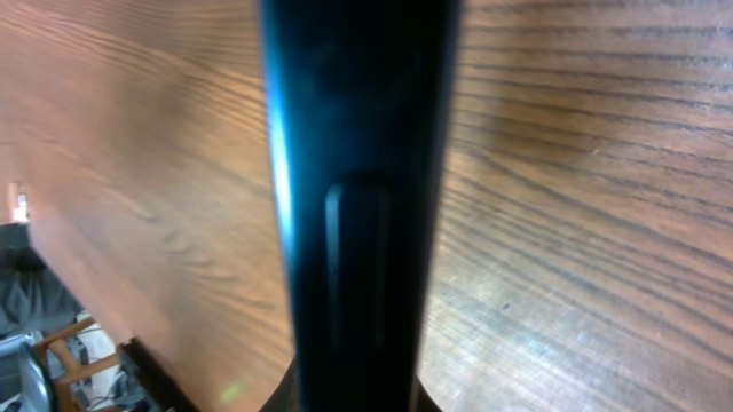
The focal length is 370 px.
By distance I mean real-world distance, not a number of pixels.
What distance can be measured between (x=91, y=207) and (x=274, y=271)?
34.8cm

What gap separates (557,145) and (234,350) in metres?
0.314

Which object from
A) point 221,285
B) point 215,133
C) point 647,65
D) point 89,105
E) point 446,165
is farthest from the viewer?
point 89,105

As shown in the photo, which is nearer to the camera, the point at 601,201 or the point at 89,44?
the point at 601,201

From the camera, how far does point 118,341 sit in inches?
20.64

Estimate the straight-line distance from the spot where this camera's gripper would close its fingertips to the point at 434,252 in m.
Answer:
0.107

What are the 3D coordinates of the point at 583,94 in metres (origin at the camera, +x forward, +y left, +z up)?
(0.142, -0.085, 0.042)

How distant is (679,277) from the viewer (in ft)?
0.447

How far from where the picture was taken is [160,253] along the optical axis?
0.382m

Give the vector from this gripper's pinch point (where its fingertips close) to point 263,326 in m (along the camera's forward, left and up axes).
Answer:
(0.206, 0.080, -0.065)

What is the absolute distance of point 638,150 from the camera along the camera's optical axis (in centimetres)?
13.6

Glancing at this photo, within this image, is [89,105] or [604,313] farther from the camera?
[89,105]

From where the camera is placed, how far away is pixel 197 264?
0.342 meters

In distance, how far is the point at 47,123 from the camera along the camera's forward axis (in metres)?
0.503

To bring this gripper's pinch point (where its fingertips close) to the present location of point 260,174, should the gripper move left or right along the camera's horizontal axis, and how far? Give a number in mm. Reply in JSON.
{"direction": "left", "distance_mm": 72}

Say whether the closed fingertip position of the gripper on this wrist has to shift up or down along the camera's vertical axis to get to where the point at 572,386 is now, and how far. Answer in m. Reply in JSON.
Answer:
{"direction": "down", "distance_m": 0.048}

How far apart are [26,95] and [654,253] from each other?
0.733m

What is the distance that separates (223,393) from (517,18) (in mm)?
397

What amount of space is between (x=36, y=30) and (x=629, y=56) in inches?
24.25

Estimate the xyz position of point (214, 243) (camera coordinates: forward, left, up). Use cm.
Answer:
(31.7, 12.7, -3.3)

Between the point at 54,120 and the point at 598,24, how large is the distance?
1.992ft

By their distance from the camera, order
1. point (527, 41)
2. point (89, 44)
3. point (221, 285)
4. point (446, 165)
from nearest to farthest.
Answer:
point (527, 41) → point (446, 165) → point (221, 285) → point (89, 44)

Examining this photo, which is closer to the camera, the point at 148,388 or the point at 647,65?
the point at 647,65

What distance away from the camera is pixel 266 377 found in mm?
316

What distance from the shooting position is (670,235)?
0.135 m

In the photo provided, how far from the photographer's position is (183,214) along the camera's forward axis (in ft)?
1.110

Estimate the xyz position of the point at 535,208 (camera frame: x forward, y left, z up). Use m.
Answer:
(0.161, -0.075, -0.002)
